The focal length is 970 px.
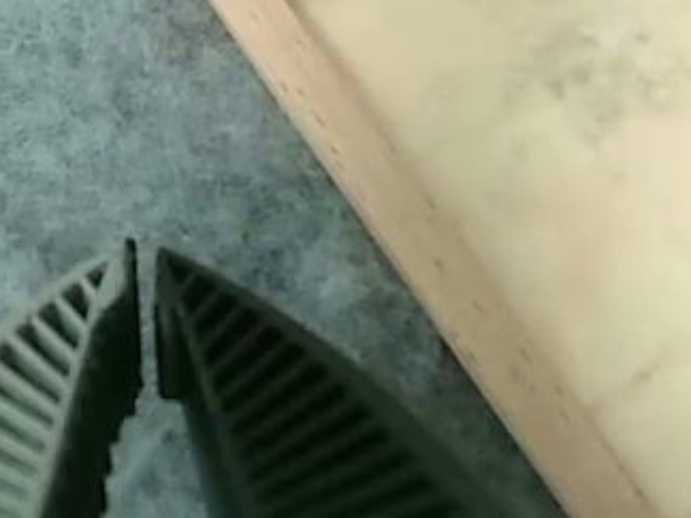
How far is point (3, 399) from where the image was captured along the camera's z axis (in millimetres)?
100

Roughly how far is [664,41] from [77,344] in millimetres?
104

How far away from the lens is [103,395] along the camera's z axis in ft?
0.368

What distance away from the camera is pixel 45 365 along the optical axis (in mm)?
106

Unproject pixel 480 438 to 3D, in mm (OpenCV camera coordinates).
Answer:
(21, 28, 163)

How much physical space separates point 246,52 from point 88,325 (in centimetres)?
5.9

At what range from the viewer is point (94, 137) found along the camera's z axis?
0.513 ft

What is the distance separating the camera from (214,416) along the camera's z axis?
10.3cm

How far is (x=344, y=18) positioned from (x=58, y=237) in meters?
0.059

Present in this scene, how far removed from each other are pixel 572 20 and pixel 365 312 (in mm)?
57

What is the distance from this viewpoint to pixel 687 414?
0.519 ft

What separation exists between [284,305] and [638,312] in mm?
54

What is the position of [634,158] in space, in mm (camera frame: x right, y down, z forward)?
(45, -16, 158)

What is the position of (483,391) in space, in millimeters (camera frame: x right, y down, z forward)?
(21, 20, 155)

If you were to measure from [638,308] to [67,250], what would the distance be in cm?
9.0

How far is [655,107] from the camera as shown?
0.520ft

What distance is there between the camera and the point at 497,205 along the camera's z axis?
0.156 m

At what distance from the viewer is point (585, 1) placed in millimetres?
158
